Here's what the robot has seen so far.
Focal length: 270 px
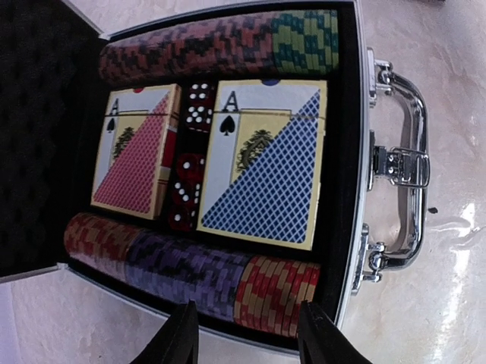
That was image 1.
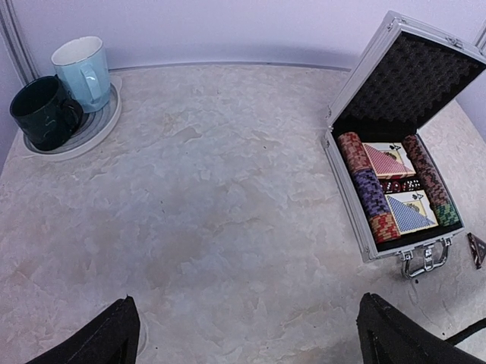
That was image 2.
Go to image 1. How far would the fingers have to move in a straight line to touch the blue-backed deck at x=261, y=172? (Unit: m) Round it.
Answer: roughly 0.07 meters
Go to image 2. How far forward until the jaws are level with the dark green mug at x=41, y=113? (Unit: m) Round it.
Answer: roughly 0.23 meters
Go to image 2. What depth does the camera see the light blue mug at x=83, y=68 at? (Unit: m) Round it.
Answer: roughly 0.30 meters
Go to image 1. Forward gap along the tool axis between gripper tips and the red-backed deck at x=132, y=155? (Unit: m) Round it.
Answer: roughly 0.10 meters
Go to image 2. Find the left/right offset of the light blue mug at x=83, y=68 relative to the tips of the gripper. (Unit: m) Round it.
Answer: left by 0.22 meters
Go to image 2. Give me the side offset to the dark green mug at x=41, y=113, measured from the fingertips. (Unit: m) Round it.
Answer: left by 0.27 meters
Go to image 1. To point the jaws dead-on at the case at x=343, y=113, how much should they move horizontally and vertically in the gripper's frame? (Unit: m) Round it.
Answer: right by 0.05 meters, up by 0.06 meters
